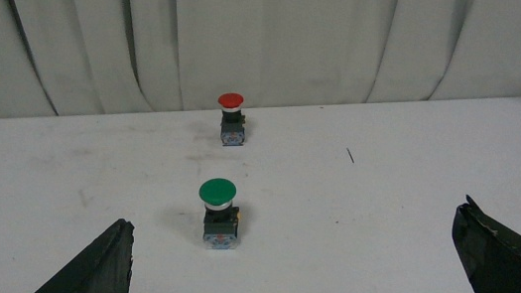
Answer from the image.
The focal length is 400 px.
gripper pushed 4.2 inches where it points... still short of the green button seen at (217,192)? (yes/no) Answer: Yes
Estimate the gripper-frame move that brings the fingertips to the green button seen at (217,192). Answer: Left 1.5 inches, down 7.3 inches, forward 9.5 inches
